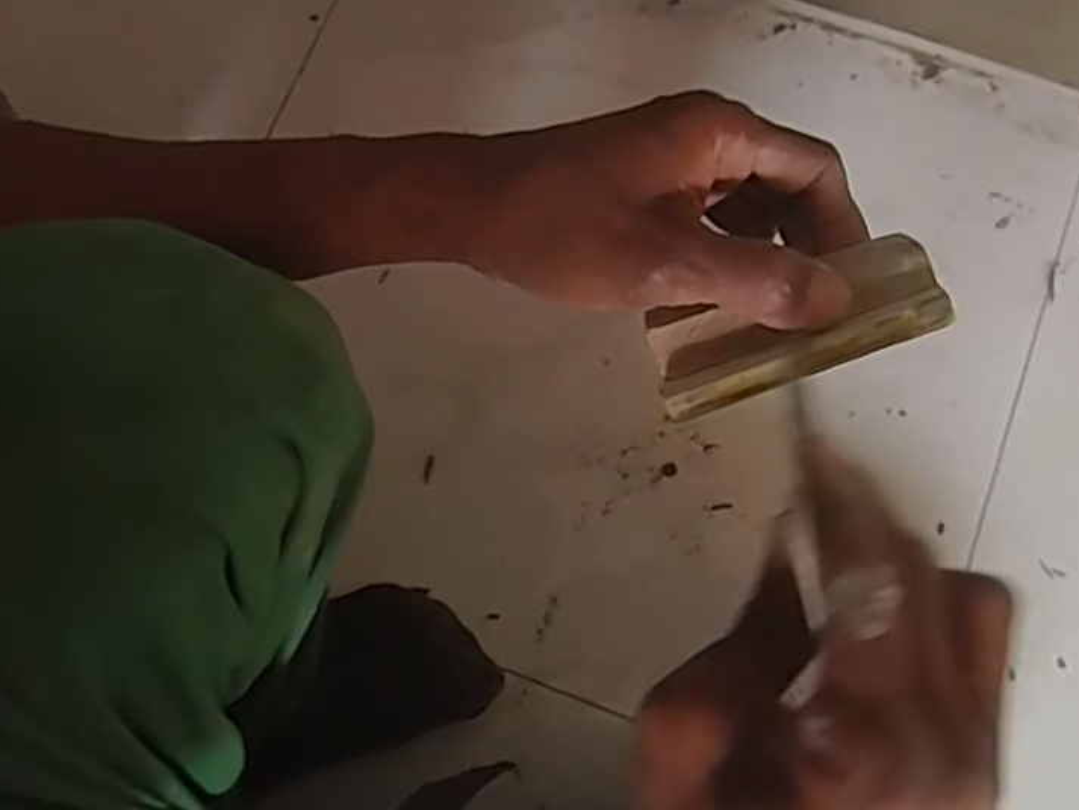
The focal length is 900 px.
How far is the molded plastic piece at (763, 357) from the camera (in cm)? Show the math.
Endpoints: (658, 371), (937, 279)
Real size ≈ 10.1 cm
Size in the image = √((937 - 658)² + (371 - 279)²) = 294 px
Distance = focal length × real size / size in the image = 900 × 10.1 / 294 = 30.9 cm
